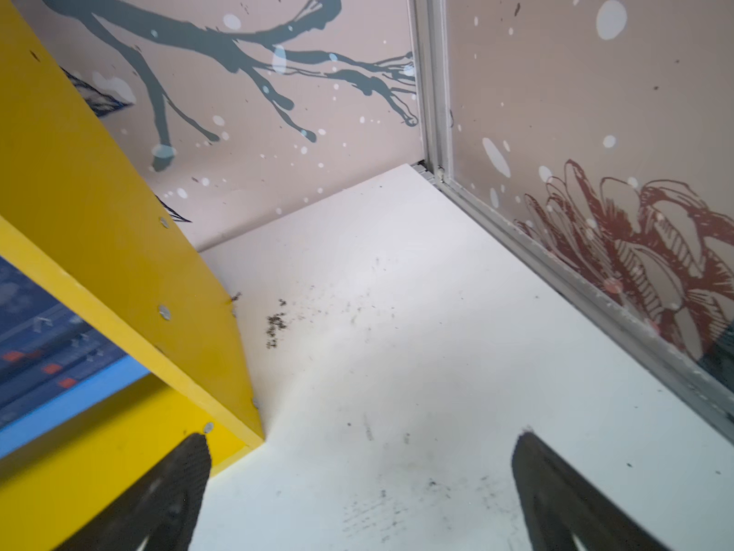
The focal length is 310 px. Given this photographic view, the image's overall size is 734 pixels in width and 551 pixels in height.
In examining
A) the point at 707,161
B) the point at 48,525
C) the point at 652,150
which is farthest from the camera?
the point at 48,525

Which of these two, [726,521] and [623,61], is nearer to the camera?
[726,521]

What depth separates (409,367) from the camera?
0.294 metres

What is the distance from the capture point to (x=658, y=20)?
200mm

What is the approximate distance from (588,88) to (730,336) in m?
0.213

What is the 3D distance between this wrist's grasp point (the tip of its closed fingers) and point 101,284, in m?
0.151

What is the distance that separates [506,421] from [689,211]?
20.0 cm

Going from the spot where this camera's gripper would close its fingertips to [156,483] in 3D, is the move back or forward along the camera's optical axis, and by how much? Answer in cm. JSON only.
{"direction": "back", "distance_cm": 2.3}

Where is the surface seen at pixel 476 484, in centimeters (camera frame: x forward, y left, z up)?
(22.4, -7.8, -13.9)

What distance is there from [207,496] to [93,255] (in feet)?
0.678

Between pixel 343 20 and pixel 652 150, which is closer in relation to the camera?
pixel 652 150

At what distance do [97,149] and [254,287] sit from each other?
224 mm

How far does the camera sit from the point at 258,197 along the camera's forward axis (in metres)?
0.514

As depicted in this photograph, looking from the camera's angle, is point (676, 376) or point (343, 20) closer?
point (676, 376)

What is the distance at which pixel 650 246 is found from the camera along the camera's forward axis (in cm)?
26.9

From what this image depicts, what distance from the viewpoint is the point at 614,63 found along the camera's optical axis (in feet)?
0.772

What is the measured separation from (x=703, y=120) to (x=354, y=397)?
31.5 cm

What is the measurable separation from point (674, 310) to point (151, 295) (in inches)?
16.32

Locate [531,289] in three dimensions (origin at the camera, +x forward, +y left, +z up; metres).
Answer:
(0.319, -0.168, -0.013)

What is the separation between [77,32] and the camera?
339mm

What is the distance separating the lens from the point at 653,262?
0.898ft

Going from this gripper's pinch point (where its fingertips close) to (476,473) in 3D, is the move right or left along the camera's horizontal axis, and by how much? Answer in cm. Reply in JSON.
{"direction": "right", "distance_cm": 8.2}

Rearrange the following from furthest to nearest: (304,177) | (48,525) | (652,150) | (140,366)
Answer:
1. (304,177)
2. (48,525)
3. (652,150)
4. (140,366)

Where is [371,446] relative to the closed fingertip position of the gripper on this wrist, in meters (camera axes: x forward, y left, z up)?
(0.160, -0.006, -0.082)

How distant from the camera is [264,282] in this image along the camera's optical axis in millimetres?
421

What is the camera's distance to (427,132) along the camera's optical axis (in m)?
0.522

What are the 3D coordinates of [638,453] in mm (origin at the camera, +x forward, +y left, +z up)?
(215, -185, -113)
